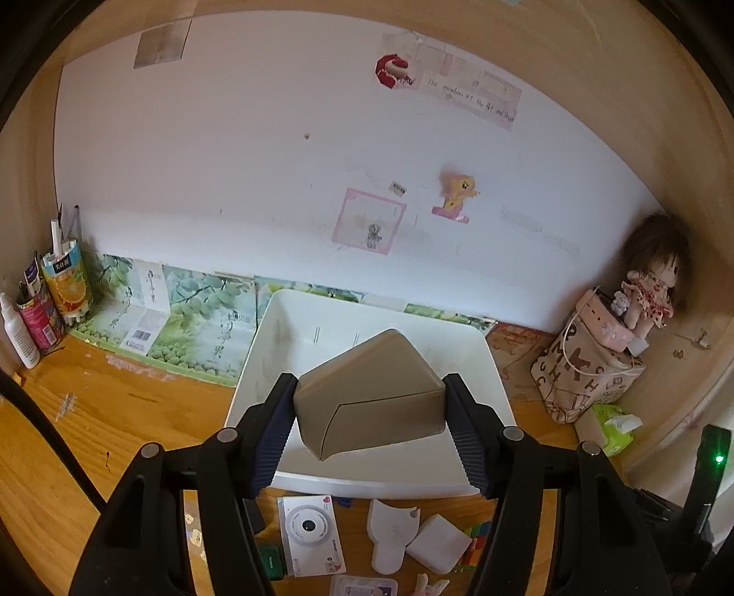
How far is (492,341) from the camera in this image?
457mm

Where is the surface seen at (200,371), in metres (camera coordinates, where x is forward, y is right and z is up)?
(0.328, -0.227, -0.088)

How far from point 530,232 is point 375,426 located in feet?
1.168

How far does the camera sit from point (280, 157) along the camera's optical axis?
26.8 cm

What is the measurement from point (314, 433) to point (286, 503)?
201mm

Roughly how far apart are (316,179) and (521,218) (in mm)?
264

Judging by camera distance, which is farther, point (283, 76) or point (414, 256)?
point (414, 256)

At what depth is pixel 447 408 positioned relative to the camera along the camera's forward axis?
0.099 metres

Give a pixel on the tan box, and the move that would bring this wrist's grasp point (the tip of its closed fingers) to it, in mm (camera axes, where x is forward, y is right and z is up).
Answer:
(367,392), offset (-32, 0, 4)

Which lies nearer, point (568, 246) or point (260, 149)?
point (260, 149)

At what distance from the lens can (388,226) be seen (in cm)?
32.7

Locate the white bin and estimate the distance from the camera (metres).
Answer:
[275,321], 0.374 metres

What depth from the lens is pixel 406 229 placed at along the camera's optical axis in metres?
0.331

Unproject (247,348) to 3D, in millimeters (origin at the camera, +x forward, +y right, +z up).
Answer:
(383, -175, -61)

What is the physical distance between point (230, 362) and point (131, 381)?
0.155 metres

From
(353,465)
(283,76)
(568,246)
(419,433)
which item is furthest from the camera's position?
(568,246)

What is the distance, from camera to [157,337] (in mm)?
342

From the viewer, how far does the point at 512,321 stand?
0.432 m

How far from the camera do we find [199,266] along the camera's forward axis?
339mm
